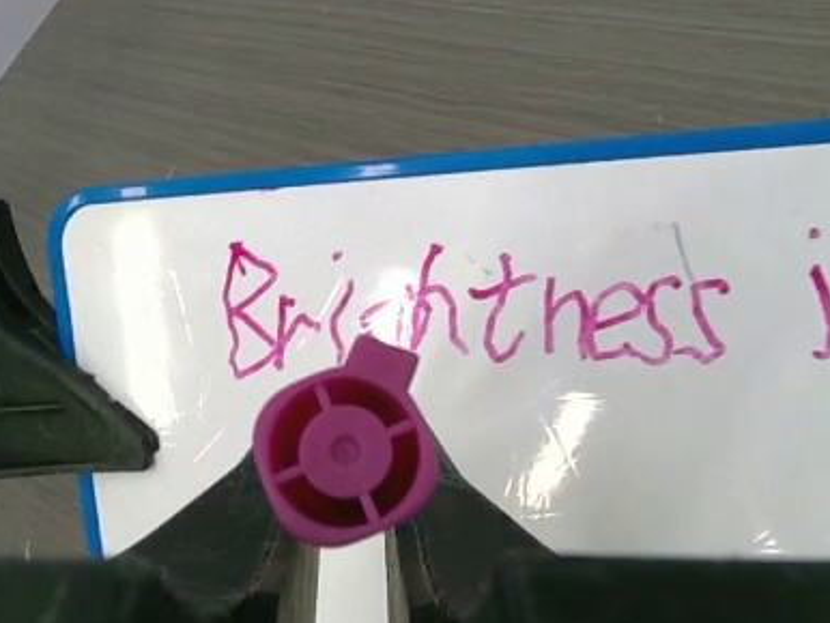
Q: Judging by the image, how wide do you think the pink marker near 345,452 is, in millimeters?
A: Looks like 16 millimeters.
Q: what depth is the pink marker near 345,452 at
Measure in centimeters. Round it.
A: Depth: 8 centimeters.
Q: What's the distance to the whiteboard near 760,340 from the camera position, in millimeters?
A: It's 219 millimeters away.
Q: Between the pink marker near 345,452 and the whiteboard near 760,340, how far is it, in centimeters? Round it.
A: 17 centimeters
